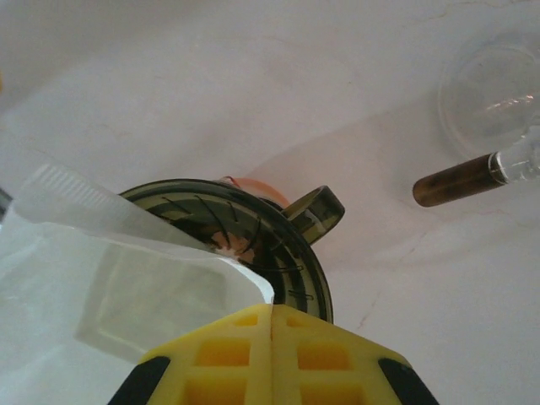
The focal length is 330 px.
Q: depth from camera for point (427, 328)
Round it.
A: The depth is 28 cm.
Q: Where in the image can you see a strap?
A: I can't find the strap in this picture.
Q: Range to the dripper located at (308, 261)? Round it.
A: Depth: 12 cm.
